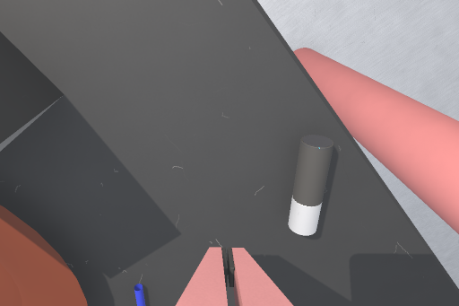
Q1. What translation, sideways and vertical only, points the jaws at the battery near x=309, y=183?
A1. Just 3.9 cm right and 2.7 cm up.

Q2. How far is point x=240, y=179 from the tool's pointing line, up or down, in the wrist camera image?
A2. I'd say 2.4 cm up.

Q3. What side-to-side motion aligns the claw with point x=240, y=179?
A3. From here, 0.9 cm right.

